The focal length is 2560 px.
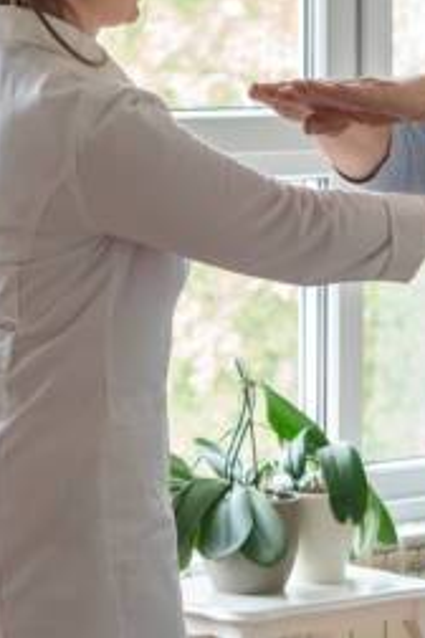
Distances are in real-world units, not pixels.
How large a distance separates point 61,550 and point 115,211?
1.08 ft

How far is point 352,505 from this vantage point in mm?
4027

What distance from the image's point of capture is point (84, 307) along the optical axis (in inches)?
96.8

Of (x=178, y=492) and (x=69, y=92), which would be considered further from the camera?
(x=178, y=492)

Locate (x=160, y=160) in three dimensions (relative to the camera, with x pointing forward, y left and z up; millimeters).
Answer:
(2425, 48, 148)

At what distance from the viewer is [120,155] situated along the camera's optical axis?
242 cm

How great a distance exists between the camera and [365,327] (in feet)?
15.1

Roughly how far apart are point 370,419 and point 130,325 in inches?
85.6

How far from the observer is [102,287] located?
2.46 m

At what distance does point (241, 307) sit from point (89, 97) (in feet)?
6.57

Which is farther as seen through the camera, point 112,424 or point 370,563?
point 370,563

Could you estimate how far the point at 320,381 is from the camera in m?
4.57

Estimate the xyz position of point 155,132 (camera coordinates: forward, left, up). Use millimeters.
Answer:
(2433, 53, 174)

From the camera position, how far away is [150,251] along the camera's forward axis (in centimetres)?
251

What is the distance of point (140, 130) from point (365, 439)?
7.43 ft

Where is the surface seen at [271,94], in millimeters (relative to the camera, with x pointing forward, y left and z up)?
(2568, -59, 222)

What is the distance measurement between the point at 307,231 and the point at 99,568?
1.26 ft

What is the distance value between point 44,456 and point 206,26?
1974mm

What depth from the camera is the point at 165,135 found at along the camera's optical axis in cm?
244

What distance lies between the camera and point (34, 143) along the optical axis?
2424 mm

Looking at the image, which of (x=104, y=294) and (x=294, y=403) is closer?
(x=104, y=294)
